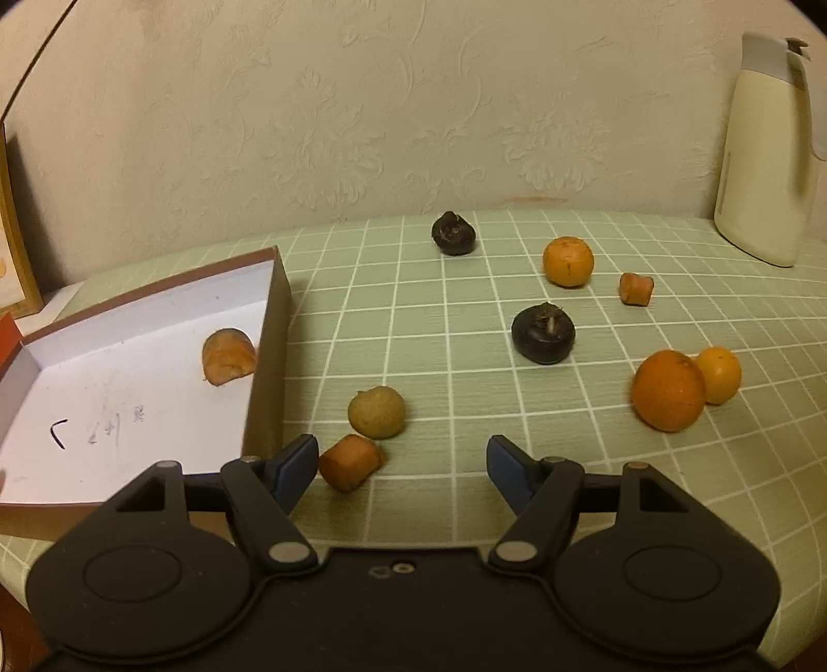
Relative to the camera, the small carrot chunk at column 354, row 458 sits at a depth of 16.5 centimetres.
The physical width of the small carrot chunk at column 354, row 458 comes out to 2.7 centimetres.
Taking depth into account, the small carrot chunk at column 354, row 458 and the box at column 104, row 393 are 23.2 centimetres apart.
